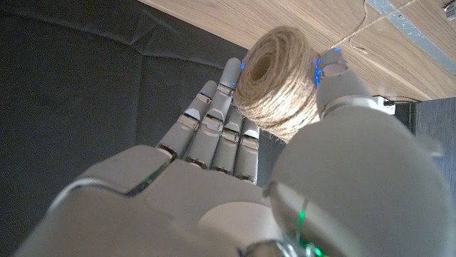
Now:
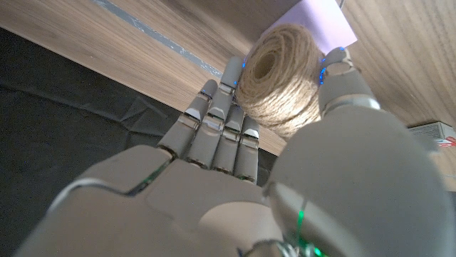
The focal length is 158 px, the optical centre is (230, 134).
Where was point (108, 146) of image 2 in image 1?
[124, 74]
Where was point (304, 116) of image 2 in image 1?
moved
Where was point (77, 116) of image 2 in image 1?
[82, 39]
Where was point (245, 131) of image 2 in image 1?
moved
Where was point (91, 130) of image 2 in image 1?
[102, 56]
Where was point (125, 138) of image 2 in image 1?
[140, 63]
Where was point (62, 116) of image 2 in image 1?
[67, 40]
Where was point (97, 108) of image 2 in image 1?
[101, 29]
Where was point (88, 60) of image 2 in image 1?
out of view
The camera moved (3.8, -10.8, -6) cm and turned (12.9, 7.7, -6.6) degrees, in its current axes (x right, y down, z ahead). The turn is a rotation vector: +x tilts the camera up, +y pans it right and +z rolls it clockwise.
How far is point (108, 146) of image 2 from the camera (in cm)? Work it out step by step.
Same point in image 1: (124, 74)
Lens distortion: small, but non-square pixels can throw off triangulation
Depth: about 41.4 cm
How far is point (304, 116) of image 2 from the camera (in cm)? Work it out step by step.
Same point in image 1: it moved, so can't triangulate
Depth: about 10.4 cm
